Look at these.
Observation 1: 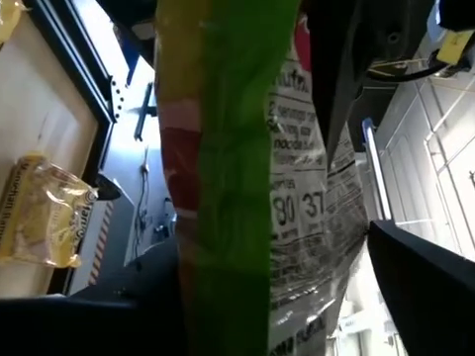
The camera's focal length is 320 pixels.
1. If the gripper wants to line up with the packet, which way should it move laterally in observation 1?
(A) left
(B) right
A
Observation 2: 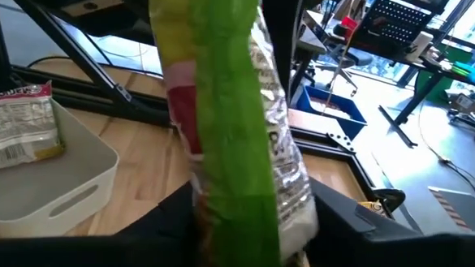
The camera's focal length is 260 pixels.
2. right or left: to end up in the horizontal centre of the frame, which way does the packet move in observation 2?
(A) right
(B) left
A
